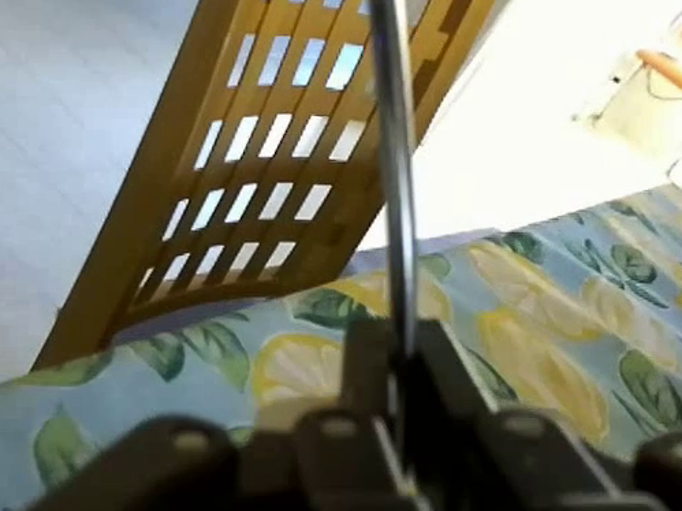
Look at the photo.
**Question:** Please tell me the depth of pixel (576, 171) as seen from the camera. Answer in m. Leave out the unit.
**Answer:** 4.16

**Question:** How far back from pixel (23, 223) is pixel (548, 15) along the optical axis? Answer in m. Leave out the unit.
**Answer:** 1.71

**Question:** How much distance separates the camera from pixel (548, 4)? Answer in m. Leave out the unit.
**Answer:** 3.30

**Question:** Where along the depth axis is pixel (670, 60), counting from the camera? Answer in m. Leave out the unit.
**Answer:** 4.77

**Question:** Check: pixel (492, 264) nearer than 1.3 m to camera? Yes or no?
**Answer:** yes

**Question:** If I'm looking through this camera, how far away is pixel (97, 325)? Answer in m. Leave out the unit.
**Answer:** 0.72

